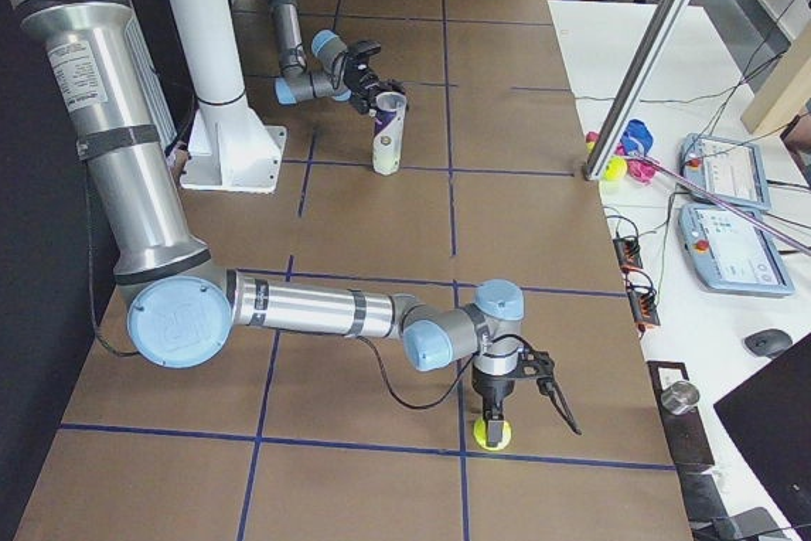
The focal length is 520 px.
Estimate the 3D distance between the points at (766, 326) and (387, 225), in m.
0.970
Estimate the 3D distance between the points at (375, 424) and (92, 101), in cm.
74.2
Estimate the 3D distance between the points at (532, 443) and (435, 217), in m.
0.614
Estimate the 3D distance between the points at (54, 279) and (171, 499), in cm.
53.4
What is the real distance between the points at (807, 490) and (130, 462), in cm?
117.7
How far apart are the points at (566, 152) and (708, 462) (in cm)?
88.8
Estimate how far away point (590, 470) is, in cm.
99.1
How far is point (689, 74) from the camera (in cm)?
193.1
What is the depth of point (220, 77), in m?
1.210
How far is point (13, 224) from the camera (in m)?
0.974
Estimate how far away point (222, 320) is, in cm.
62.7
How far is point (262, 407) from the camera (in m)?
1.061
